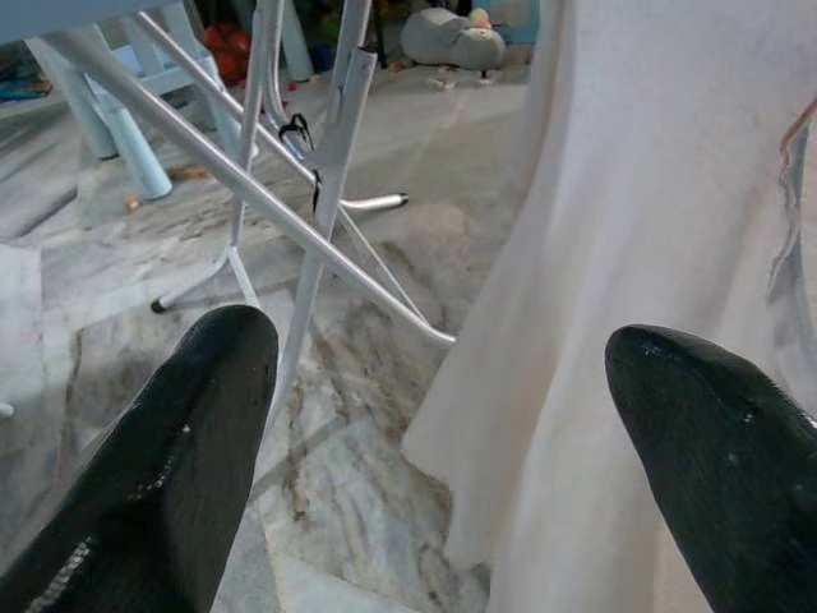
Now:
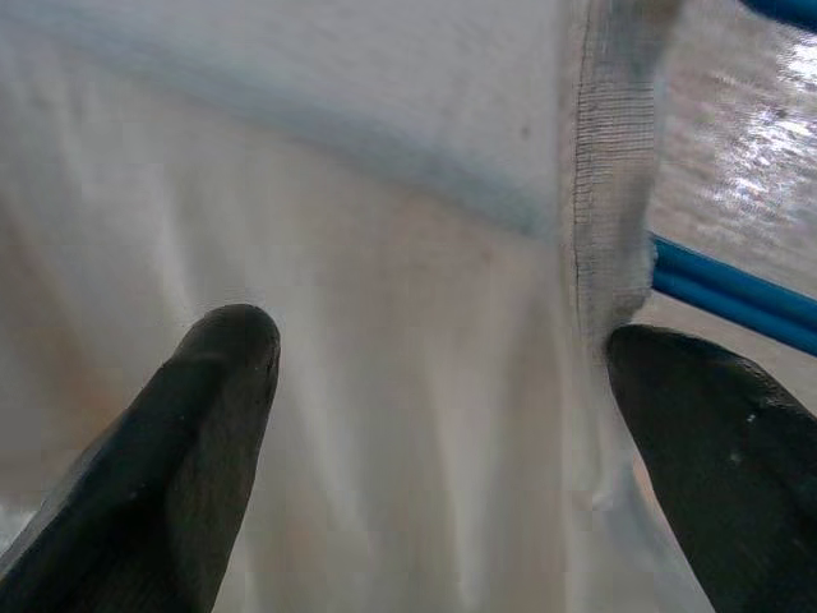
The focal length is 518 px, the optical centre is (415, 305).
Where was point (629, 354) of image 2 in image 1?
on the gripper
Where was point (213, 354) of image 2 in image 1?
on the gripper
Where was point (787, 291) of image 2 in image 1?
out of view
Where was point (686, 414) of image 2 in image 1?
on the gripper
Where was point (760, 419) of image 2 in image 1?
on the gripper
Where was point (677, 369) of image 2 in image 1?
on the gripper
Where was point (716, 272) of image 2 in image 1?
out of view
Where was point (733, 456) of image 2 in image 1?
on the gripper
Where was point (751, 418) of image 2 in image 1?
on the gripper
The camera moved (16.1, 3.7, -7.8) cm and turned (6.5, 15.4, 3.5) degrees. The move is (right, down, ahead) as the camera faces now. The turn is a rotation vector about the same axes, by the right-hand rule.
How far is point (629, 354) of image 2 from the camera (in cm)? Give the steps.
Match in image 1: it moves with the camera, so can't triangulate
Depth ≈ 8.9 cm
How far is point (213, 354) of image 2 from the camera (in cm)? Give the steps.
Match in image 1: it moves with the camera, so can't triangulate
Depth ≈ 7.3 cm
